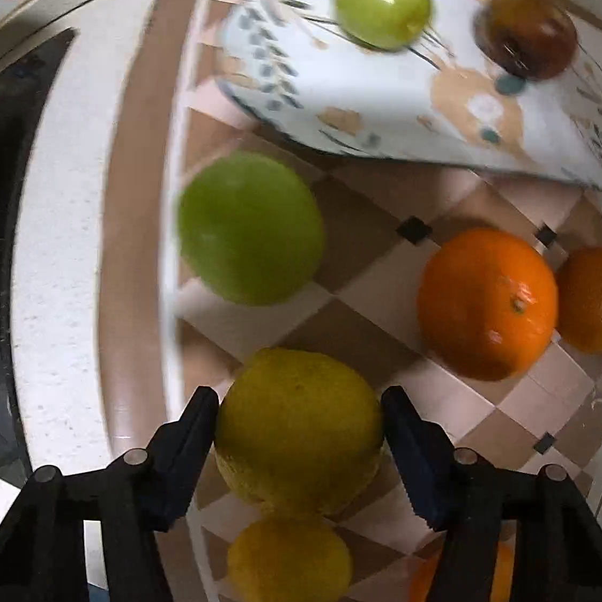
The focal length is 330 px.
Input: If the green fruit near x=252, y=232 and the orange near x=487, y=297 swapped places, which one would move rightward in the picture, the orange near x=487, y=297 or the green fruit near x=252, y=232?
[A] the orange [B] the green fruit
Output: [B] the green fruit
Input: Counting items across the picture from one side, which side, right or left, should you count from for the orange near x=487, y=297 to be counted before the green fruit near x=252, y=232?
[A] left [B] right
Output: [B] right
